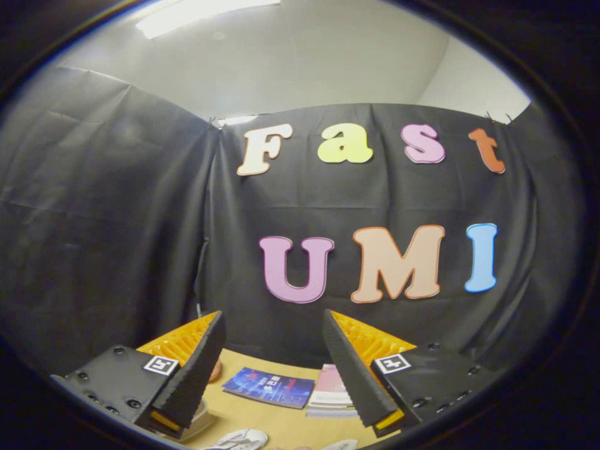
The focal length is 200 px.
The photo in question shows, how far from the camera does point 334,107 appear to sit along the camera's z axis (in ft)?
3.120

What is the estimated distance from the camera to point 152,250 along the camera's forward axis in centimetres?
71.9

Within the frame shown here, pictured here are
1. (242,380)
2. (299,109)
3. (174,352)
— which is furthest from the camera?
(299,109)

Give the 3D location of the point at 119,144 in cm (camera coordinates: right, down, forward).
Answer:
(-75.8, -41.7, 55.3)

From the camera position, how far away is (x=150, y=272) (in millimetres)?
690

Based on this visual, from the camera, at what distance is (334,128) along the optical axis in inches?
35.77

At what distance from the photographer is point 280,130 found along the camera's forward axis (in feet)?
3.301

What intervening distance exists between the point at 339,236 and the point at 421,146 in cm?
60.2

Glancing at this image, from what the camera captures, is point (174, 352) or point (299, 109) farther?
point (299, 109)

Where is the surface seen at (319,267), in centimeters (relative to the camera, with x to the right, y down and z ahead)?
(7.6, 18.5, 75.9)

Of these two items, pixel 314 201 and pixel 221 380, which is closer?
pixel 221 380

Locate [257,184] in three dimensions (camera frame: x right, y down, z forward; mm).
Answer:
(-200, -225, 956)

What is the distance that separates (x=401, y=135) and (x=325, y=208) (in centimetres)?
54.6

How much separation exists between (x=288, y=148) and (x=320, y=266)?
0.660 m

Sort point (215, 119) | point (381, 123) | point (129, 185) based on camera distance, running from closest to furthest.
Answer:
1. point (129, 185)
2. point (381, 123)
3. point (215, 119)

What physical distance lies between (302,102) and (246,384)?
5.778 ft

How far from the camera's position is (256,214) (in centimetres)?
92.8

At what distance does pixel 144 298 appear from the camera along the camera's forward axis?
0.631m

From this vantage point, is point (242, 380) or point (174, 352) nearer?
point (174, 352)

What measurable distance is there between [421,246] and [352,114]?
80.3 cm

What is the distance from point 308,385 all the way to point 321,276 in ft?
1.532

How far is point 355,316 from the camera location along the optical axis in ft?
2.191

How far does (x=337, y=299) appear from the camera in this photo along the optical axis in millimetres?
708
